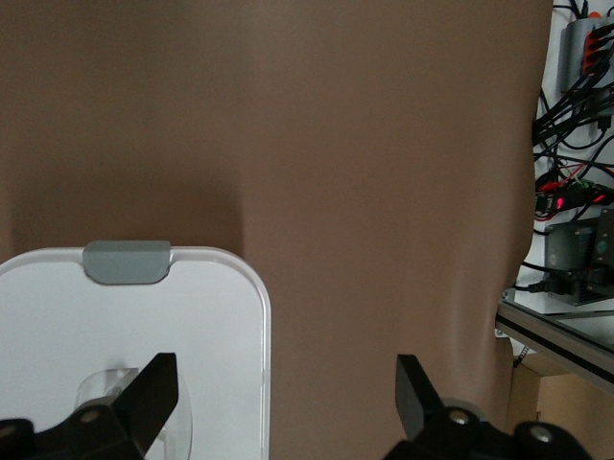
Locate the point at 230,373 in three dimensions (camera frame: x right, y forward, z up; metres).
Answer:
(-0.072, 0.338, -0.127)

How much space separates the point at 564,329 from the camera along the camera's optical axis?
1.542 feet

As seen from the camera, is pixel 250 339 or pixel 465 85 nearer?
pixel 250 339

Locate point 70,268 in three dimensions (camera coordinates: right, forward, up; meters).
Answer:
(-0.190, 0.292, -0.028)

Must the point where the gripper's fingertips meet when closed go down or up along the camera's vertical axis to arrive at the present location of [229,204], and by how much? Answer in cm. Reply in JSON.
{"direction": "up", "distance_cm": 9.9}

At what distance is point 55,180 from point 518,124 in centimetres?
61.2

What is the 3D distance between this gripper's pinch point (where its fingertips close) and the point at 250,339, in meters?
0.180

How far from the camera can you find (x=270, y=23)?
441 mm

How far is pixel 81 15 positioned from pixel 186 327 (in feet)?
1.163

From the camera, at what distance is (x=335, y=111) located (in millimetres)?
475

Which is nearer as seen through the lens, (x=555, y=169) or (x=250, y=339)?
(x=250, y=339)

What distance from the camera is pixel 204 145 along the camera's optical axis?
447mm

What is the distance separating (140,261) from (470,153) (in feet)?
1.483

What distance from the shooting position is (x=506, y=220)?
557 mm

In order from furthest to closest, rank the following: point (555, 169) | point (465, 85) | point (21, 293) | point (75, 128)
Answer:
point (555, 169)
point (465, 85)
point (75, 128)
point (21, 293)

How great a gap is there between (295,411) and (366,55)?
495mm

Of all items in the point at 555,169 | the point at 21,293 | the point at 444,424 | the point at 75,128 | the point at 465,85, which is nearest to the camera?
the point at 444,424

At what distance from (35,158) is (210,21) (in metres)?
0.251

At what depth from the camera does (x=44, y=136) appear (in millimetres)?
408

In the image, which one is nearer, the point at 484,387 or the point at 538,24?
the point at 538,24

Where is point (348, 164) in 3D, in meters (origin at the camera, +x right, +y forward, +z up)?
(0.051, 0.490, 0.092)

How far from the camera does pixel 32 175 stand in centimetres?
41.1

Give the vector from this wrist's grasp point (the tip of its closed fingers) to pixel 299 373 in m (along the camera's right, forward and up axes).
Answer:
(-0.004, 0.356, -0.133)

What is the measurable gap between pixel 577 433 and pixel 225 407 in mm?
585

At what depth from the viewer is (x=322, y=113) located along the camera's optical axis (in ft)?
1.549

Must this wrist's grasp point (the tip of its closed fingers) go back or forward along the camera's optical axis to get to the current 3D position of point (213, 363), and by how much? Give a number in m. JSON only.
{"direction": "forward", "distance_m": 0.168}

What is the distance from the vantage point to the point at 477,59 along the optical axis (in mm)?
508
